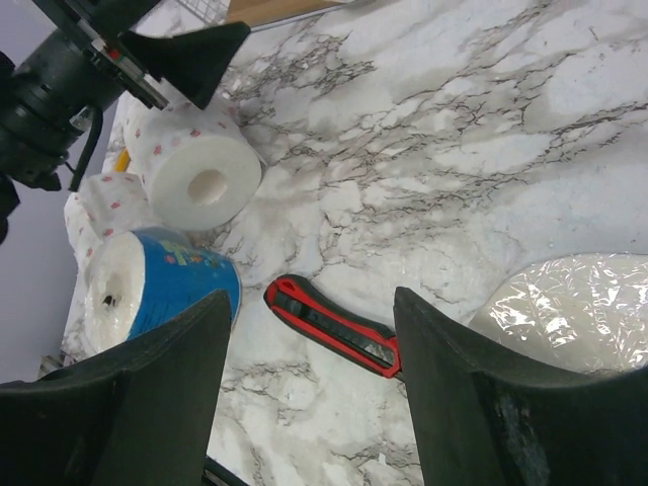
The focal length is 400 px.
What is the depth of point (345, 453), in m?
0.293
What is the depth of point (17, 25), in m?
0.632
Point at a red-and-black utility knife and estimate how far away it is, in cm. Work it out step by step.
Position in the image: (366, 341)
Endpoints: (326, 346), (347, 311)
Apparent size = √((347 − 326)² + (346 − 311)²) = 41 px
True size ≈ 3.1 cm
Depth = focal length × true size / apparent size = 400 × 3.1 / 41 = 30.2 cm
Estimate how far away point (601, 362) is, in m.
0.126
